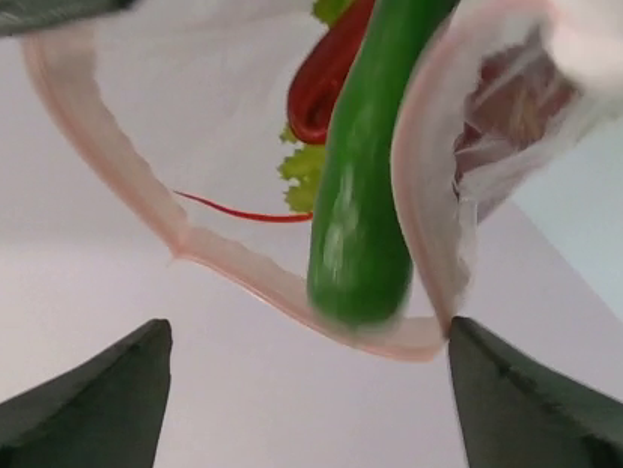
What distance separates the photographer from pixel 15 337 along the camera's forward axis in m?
0.662

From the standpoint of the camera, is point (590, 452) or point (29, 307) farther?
point (29, 307)

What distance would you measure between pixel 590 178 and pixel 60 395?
0.568 m

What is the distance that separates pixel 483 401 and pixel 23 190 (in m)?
0.701

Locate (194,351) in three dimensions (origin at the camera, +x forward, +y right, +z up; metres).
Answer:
(0.671, -0.134, -0.133)

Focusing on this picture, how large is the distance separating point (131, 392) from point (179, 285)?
585 mm

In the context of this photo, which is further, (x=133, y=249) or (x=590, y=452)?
(x=133, y=249)

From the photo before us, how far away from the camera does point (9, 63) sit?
2.419 feet

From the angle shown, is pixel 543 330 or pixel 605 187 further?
pixel 543 330

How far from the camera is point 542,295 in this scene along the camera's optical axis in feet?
2.312

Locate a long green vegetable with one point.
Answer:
[366,199]

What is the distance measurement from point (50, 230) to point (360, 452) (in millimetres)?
443

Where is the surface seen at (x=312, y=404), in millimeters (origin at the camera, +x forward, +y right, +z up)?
(665, 1, -193)

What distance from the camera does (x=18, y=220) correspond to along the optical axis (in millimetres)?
692

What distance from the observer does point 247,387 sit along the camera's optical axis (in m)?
0.665

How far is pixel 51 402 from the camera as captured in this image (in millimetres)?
92

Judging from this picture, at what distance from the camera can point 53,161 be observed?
0.711m

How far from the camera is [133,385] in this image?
116mm
